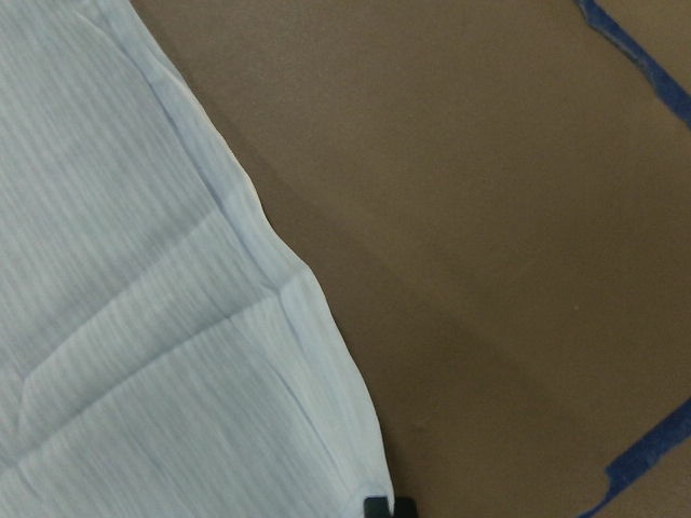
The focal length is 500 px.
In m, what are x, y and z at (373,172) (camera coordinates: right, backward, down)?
(0.011, -0.211, -0.036)

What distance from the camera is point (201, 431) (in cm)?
20.0

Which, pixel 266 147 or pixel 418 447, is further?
pixel 266 147

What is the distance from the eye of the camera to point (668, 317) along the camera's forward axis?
19.3 centimetres

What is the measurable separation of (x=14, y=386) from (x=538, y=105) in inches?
9.81

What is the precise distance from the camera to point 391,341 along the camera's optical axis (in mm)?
201

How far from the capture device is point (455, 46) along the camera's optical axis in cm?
21.6

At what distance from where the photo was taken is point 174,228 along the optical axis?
0.213 m

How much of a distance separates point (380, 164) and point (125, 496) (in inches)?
6.69

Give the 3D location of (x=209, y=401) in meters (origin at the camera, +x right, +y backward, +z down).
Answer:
(-0.055, -0.201, 0.058)

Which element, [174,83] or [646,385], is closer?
[646,385]

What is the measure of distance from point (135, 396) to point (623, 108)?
233 millimetres

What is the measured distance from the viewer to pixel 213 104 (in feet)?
0.727

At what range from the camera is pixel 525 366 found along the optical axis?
0.195 m

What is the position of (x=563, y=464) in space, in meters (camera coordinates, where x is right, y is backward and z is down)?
(0.082, -0.189, 0.079)

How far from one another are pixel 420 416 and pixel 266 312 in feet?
0.243

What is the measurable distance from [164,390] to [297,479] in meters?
0.064

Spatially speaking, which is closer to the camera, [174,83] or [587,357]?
[587,357]

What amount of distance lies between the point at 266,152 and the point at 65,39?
4.35 inches

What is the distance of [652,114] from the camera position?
205 mm

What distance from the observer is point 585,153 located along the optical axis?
20.5 cm
